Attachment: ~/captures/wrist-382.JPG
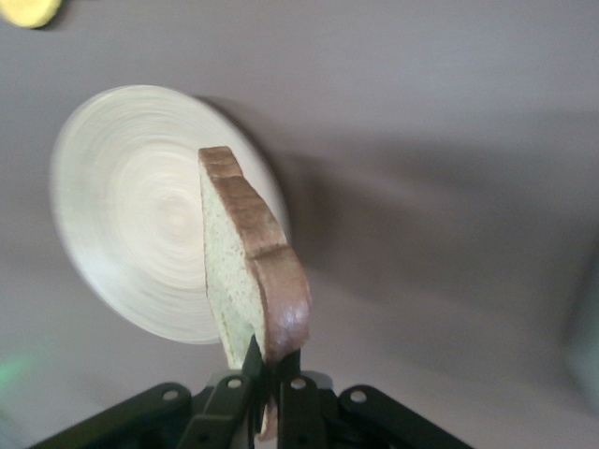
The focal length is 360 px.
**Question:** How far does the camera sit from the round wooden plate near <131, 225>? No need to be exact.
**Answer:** approximately 451 mm

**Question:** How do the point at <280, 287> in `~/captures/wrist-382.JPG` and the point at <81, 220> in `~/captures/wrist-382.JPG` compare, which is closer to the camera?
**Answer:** the point at <280, 287> in `~/captures/wrist-382.JPG`

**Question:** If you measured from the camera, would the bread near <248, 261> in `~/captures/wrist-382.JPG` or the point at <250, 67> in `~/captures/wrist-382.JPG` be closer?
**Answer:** the bread near <248, 261> in `~/captures/wrist-382.JPG`

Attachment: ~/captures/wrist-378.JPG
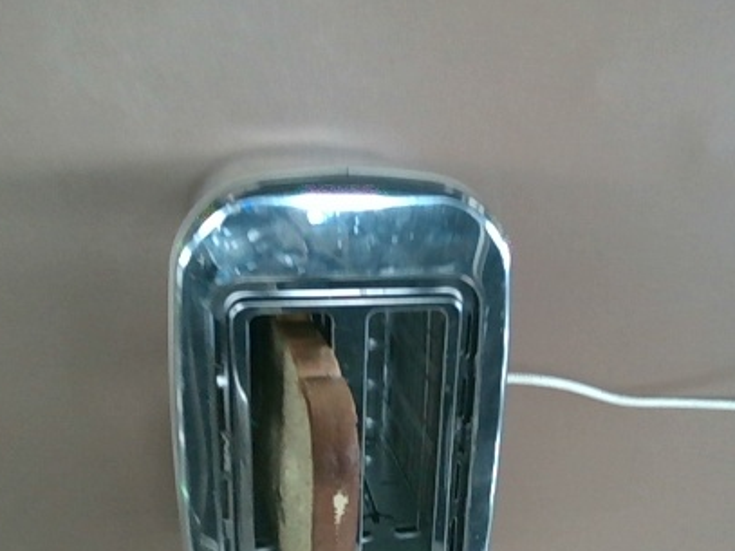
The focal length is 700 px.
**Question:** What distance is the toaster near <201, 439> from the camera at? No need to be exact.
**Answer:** approximately 305 mm

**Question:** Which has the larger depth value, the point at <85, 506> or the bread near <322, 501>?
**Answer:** the point at <85, 506>

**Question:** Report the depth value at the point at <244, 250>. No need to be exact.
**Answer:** approximately 289 mm

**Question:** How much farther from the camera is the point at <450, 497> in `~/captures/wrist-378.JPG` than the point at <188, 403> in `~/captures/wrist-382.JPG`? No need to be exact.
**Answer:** 236 mm

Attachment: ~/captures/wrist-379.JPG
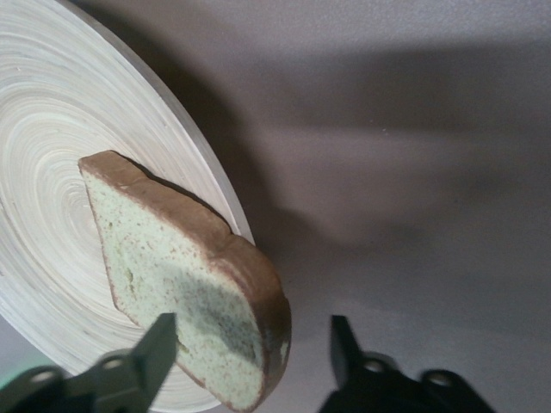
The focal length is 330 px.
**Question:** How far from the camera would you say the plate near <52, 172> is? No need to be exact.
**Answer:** approximately 229 mm

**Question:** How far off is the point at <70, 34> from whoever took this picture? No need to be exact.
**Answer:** approximately 150 mm

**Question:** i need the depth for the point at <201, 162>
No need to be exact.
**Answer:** approximately 143 mm

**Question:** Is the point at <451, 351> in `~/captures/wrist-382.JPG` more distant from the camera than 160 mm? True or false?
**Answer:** true

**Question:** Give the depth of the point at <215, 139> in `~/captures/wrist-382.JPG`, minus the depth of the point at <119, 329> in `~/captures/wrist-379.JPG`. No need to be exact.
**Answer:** 92 mm

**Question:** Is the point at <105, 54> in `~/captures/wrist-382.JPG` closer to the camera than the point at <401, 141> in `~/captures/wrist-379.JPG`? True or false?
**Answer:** false

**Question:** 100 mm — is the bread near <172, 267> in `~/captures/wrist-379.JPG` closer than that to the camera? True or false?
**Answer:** false

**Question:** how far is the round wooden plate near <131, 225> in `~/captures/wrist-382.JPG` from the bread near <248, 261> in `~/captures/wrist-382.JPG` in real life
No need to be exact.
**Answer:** approximately 348 mm

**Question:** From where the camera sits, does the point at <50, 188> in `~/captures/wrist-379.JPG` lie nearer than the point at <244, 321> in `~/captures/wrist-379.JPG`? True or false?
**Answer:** false

